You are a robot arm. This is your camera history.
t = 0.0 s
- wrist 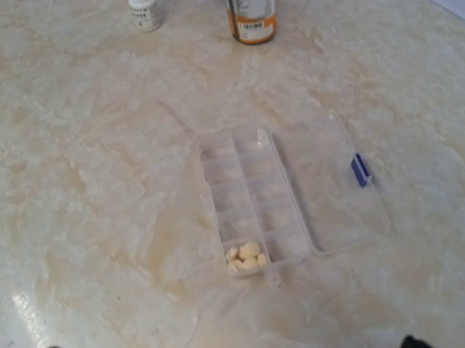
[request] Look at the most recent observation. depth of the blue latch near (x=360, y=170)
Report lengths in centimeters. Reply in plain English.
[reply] Roughly 30.7 centimeters.
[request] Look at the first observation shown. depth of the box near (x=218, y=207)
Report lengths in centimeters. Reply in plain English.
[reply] Roughly 31.1 centimeters.
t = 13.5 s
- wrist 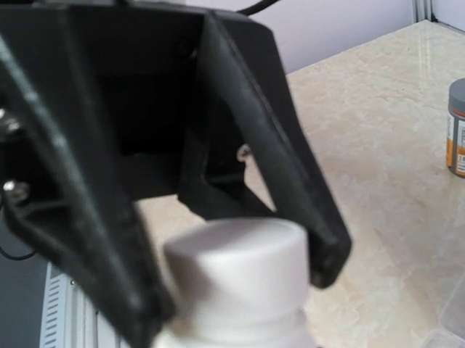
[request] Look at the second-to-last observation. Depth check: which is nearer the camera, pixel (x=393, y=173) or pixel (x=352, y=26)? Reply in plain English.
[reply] Pixel (x=393, y=173).
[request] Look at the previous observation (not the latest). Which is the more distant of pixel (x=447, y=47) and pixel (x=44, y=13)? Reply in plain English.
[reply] Pixel (x=44, y=13) is further away.
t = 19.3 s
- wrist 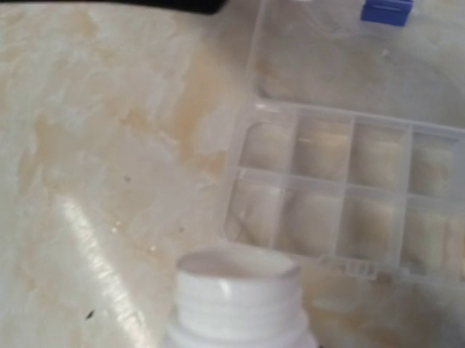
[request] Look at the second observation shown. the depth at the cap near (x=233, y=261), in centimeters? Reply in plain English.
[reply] That's 6.6 centimeters.
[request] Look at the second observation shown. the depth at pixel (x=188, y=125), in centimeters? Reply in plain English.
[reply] Depth: 12.8 centimeters.
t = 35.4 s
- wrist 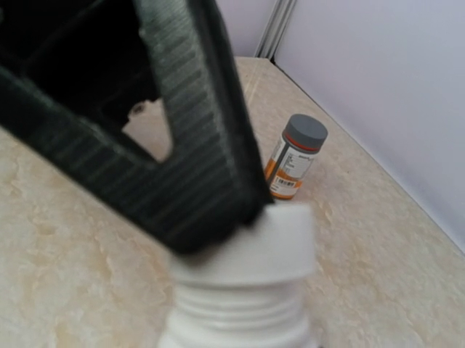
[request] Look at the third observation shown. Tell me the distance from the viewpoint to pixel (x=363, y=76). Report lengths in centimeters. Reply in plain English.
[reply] I'd estimate 18.0 centimeters.
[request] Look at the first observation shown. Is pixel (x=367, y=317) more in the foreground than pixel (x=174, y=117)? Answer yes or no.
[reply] yes
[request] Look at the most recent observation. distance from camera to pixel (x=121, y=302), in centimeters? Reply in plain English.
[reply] Roughly 32.1 centimeters from the viewpoint.
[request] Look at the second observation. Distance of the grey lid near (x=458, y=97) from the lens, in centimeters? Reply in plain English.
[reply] Around 34.3 centimeters.
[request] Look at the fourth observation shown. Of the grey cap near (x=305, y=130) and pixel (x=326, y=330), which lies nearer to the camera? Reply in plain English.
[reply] Pixel (x=326, y=330) is nearer the lens.
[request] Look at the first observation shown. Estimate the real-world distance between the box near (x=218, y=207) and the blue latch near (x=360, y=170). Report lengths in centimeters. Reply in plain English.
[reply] Around 12.5 centimeters.
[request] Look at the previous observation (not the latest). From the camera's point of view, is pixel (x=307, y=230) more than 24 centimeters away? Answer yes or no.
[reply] no
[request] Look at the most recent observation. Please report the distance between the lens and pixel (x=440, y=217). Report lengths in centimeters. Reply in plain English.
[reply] 60.1 centimeters, roughly.
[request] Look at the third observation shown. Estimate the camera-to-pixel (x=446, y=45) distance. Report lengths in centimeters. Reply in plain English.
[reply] 17.7 centimeters.
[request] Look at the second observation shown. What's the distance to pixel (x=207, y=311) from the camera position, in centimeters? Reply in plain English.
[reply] Depth: 6.8 centimeters.
